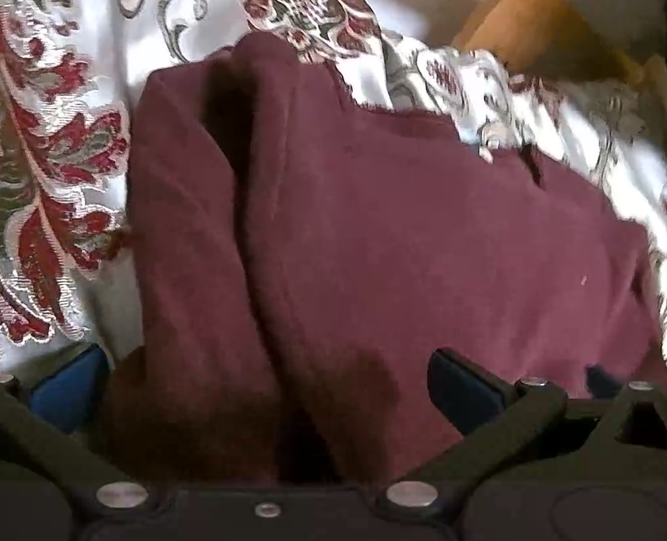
Q1. For the point at <585, 292> and the point at <231, 236>, whose distance to the camera is larger?
A1. point at <585, 292>

Q2. For the point at <640, 484> and the point at <271, 401>, whose distance to the camera is larger?
A2. point at <271, 401>

Q3. For the point at <297, 199> and the point at <387, 17>, whose distance to the camera is larger?
A3. point at <387, 17>

Q4. Measure the straight-line distance from the point at <640, 484> to the point at <231, 236>. Report lengths in centimeters.
A4. 14.3

Q5. So is the point at <200, 217> further from the camera than 30 cm, would you say?
A5. No

